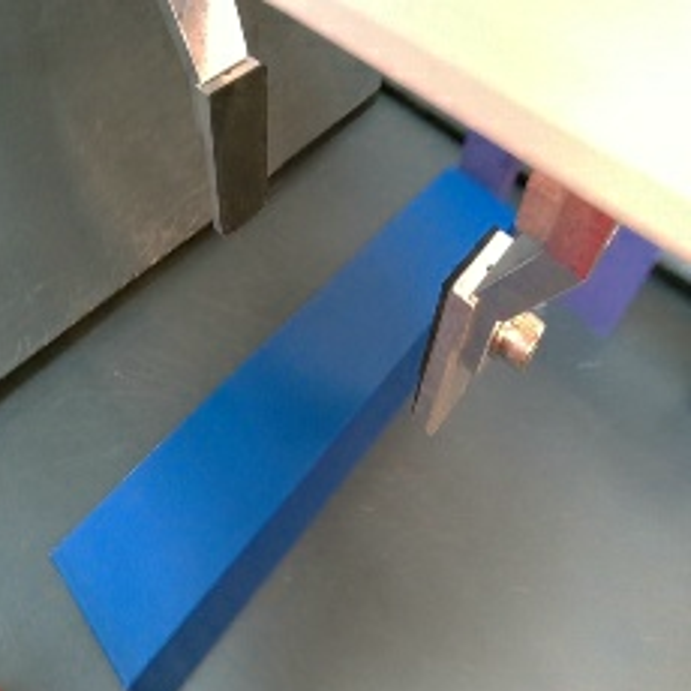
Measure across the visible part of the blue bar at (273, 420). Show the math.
Real size ≈ 19.7 cm
Endpoints: (100, 640), (465, 178)
Apparent size = √((465 − 100)² + (640 − 178)²) = 589 px
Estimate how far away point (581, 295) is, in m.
0.220
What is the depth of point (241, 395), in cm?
15.5
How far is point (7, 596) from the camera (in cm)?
15.8
